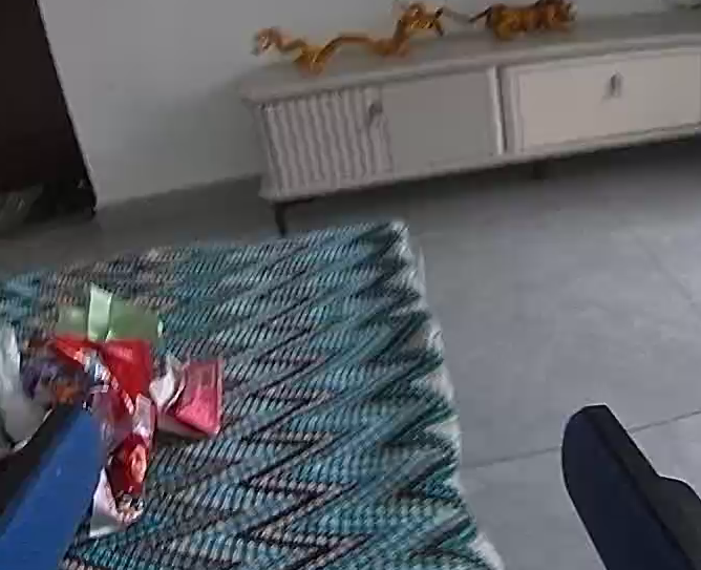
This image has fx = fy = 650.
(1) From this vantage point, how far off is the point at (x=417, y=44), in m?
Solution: 1.651 m or so.
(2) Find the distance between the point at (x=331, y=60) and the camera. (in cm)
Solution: Estimated at 166.3 cm.
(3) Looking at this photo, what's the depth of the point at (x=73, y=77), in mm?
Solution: Maybe 1778 mm.
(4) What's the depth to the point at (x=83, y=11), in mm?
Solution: Roughly 1669 mm.
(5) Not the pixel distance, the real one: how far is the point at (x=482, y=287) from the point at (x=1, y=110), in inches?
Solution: approx 85.4 in
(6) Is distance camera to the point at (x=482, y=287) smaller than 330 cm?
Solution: yes
